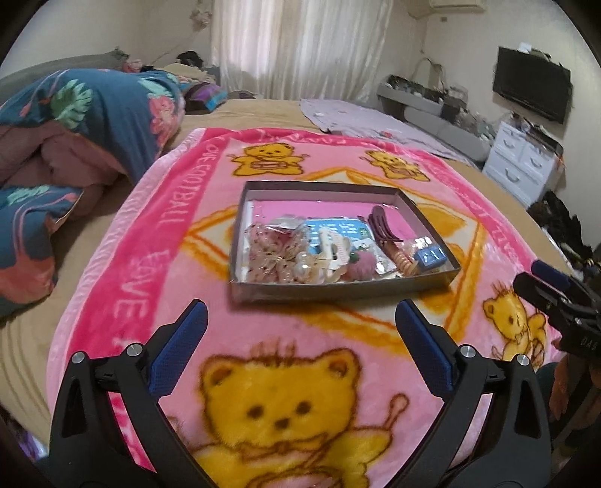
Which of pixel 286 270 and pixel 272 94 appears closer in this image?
pixel 286 270

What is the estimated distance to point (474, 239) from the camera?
15.50 inches

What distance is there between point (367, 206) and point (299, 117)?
80.9 centimetres

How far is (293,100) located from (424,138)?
191.3 centimetres

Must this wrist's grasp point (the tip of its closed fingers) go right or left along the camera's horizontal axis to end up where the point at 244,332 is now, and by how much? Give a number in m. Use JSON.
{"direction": "left", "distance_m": 0.056}

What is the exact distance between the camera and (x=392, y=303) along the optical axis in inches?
10.38

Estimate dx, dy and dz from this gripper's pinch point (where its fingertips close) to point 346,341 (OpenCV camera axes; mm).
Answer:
(48, 71, 89)

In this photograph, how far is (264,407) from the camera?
0.158 metres

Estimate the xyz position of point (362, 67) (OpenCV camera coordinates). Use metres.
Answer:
(0.775, -2.133, 2.207)

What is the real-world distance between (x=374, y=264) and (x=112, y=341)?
1.079 feet

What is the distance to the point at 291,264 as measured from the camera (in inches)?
10.52

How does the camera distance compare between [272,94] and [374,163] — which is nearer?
[374,163]

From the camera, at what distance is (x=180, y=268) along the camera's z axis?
27.5cm

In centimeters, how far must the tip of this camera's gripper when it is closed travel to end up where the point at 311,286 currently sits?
10.1

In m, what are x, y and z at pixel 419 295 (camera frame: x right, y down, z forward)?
(0.161, 0.076, 0.276)

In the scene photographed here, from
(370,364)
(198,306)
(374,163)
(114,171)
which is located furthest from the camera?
(374,163)

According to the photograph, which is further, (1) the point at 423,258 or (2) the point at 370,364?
(1) the point at 423,258

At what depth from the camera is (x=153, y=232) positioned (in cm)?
32.4

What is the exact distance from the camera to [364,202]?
0.441 m

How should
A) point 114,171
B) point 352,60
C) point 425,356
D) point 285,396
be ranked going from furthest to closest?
point 352,60 > point 114,171 > point 285,396 > point 425,356

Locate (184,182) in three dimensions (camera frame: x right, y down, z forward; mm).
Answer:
(-244, -121, 440)

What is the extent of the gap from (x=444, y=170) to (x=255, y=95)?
87.59 inches

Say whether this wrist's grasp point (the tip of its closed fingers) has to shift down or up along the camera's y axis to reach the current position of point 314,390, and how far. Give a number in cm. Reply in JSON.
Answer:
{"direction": "down", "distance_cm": 10.1}

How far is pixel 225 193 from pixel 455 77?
109.01 inches

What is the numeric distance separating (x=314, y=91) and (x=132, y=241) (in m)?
2.783

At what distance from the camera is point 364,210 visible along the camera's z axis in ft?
1.378

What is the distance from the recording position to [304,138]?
714 mm
